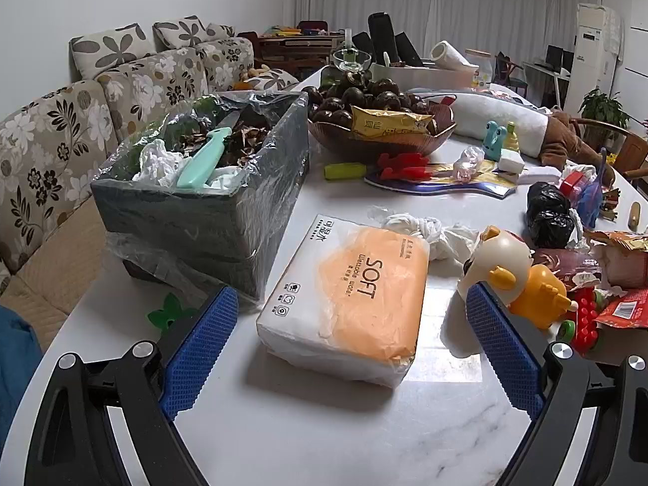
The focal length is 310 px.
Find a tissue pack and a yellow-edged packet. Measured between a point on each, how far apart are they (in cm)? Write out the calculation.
Tissue pack: pixel (341, 312), depth: about 16.7 cm
Yellow-edged packet: pixel (372, 123), depth: about 32.9 cm
Difference in the image plane: about 15.3 cm
Depth difference = 32.9 - 16.7 = 16.2 cm
Total distance = sqrt(difference in the image plane^2 + depth difference^2) = sqrt(15.3^2 + 16.2^2) = 22.3 cm
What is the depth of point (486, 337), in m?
0.09
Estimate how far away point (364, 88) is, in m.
0.42
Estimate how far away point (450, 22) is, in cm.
381.0
